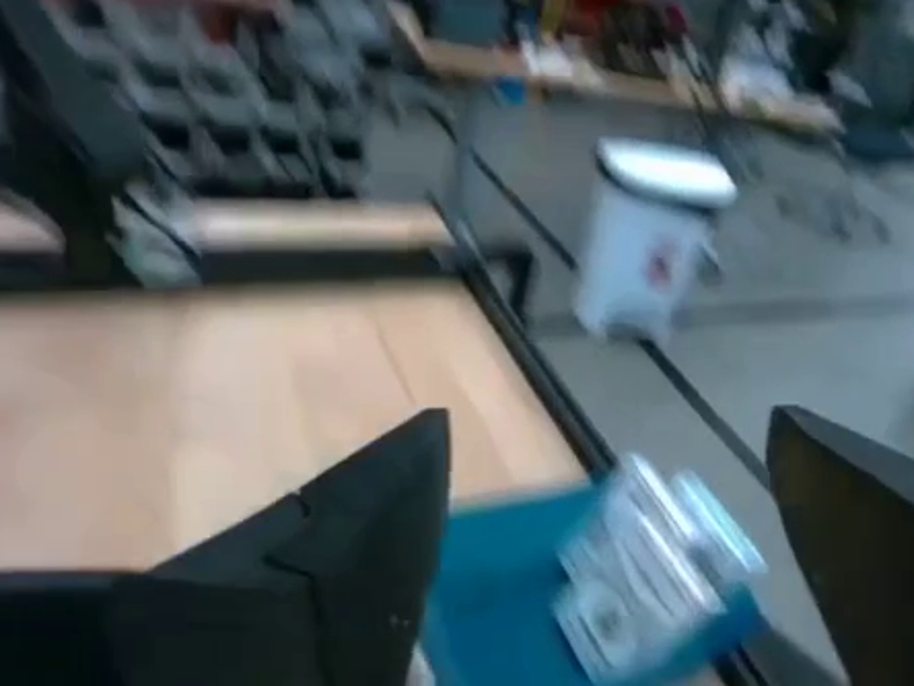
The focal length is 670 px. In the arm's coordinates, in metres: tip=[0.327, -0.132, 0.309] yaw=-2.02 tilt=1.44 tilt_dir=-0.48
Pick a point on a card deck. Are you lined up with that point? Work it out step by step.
Card deck: pixel (653, 551)
Going straight down, the gripper lands: below the image
Error right in the image ≈ 0.101 m
Error up in the image ≈ 0.190 m
Image right, in the arm's axes = (cos(yaw), sin(yaw)) = (cos(-2.02), sin(-2.02)) = (-0.434, -0.901)
Image up, in the arm's axes = (-sin(yaw), cos(yaw)) = (0.901, -0.434)
Move = error right × image right + error up × image up = 0.101 × (-0.434, -0.901) + 0.190 × (0.901, -0.434) = (0.127, -0.173) m
Target = tip + move = (0.327, -0.132) + (0.127, -0.173) = (0.454, -0.305) m
Length of the move = √(0.127² + (-0.173)²) = 0.215 m
Lined up (within 0.02 m)? 0.215 ≥ 0.02, so no
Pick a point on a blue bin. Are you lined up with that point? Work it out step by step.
Blue bin: pixel (488, 561)
Going straight down, the gripper lands: below the image
Error right in the image ≈ 0.013 m
Error up in the image ≈ 0.226 m
Image right, in the arm's axes = (cos(yaw), sin(yaw)) = (cos(-2.02), sin(-2.02)) = (-0.434, -0.901)
Image up, in the arm's axes = (-sin(yaw), cos(yaw)) = (0.901, -0.434)
Move = error right × image right + error up × image up = 0.013 × (-0.434, -0.901) + 0.226 × (0.901, -0.434) = (0.198, -0.110) m
Target = tip + move = (0.327, -0.132) + (0.198, -0.110) = (0.525, -0.242) m
Length of the move = √(0.198² + (-0.110)²) = 0.227 m
Lined up (within 0.02 m)? 0.227 ≥ 0.02, so no
